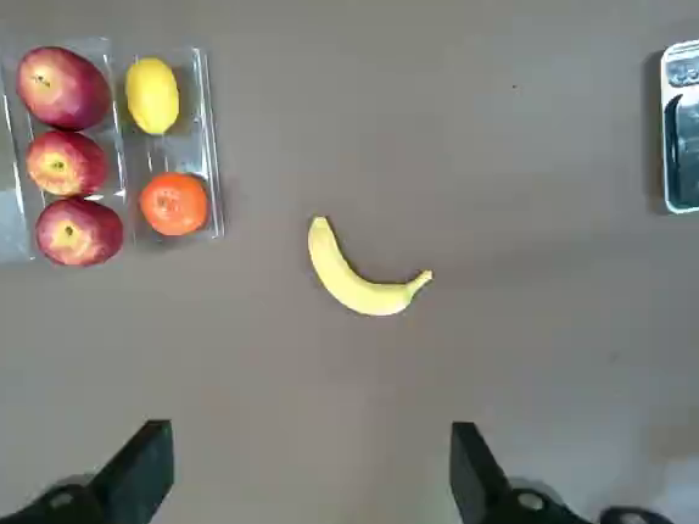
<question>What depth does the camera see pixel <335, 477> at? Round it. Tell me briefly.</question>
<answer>Somewhere near 70 centimetres.</answer>
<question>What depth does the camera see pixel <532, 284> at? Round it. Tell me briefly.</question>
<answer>Somewhere near 65 centimetres.</answer>
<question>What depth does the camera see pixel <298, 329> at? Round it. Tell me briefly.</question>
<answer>Somewhere near 66 centimetres.</answer>
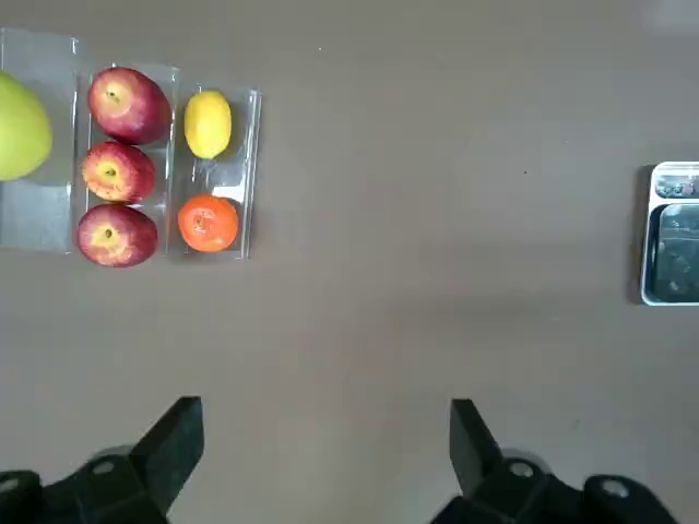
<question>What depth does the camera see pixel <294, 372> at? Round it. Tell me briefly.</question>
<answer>Somewhere near 65 centimetres.</answer>
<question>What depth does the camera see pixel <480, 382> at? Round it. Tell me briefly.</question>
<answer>Somewhere near 65 centimetres.</answer>
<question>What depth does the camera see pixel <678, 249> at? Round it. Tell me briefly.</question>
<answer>Somewhere near 60 centimetres.</answer>
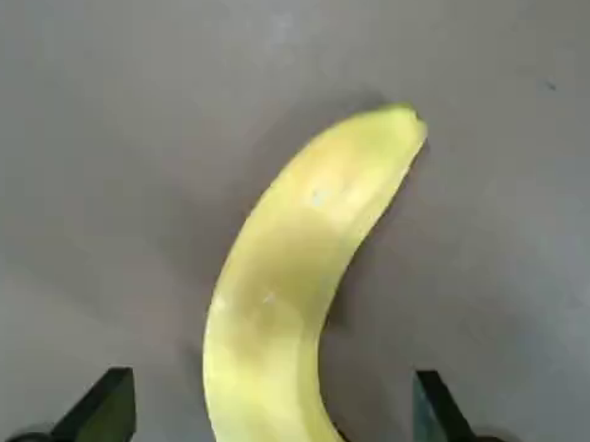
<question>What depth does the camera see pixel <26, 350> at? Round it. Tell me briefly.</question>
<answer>Somewhere near 20 centimetres.</answer>
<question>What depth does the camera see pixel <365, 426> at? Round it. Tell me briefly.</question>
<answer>Somewhere near 19 centimetres.</answer>
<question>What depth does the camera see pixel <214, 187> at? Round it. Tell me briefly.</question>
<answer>Somewhere near 18 centimetres.</answer>
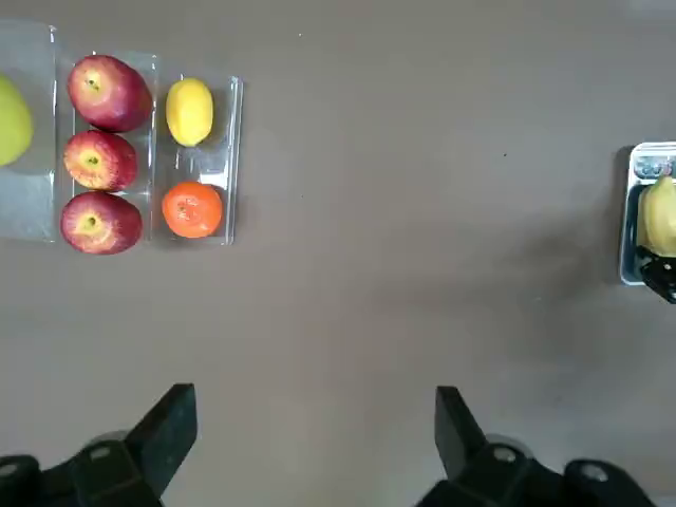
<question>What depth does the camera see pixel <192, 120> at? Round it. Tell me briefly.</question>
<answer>Somewhere near 52 centimetres.</answer>
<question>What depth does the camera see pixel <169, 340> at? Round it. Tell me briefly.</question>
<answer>Somewhere near 63 centimetres.</answer>
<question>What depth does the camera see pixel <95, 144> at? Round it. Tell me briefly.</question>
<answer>Somewhere near 46 centimetres.</answer>
